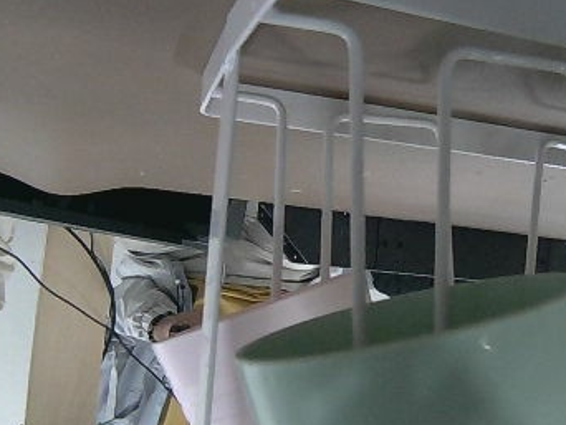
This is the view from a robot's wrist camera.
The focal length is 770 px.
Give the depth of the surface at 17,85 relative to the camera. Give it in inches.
approx. 12.9 inches

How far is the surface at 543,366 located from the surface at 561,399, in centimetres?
approx. 0.8 centimetres

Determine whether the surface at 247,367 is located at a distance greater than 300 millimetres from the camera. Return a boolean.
false

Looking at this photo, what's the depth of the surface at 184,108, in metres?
approx. 0.337 metres

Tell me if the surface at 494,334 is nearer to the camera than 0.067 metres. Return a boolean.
false

